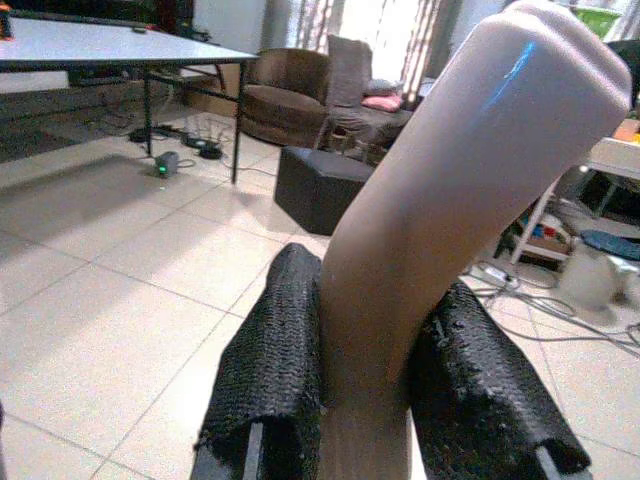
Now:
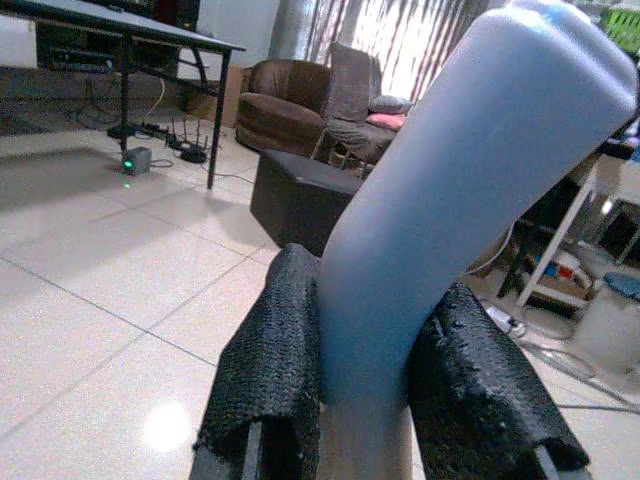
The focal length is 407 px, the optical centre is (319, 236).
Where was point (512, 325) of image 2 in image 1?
[507, 280]
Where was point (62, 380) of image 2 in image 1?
[178, 355]
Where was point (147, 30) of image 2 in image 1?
[185, 59]
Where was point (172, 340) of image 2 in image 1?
hidden
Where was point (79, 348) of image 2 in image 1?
[181, 331]
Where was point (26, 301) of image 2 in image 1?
[127, 299]
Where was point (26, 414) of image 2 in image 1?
[164, 380]
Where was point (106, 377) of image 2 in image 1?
[208, 350]
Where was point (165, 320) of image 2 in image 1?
[236, 303]
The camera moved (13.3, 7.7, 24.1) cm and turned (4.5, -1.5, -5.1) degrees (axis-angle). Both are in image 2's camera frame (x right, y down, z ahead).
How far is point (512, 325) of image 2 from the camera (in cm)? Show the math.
In image 1: (507, 280)
Lens distortion: small
Without the rotation = (507, 280) rotated by (-4.5, 1.5, 5.1) degrees = (516, 331)
Parallax in y = 331 - 325 = 6 px, too small to triangulate
Depth ≈ 136.2 cm
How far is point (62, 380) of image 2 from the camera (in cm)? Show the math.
In image 1: (178, 355)
Lens distortion: small
Without the rotation = (178, 355) rotated by (-4.5, 1.5, 5.1) degrees = (175, 376)
Parallax in x = 175 - 62 = 113 px
Pixels from centre = 175 - 319 = -144 px
Depth = (focal length · move right - pixels from centre · move ahead) / parallax = (407 · 13.3 - (-144) · 24.1) / 113 = (5413.1 - (-3470.4)) / 113 = 8883.5 / 113 = 78.6 cm
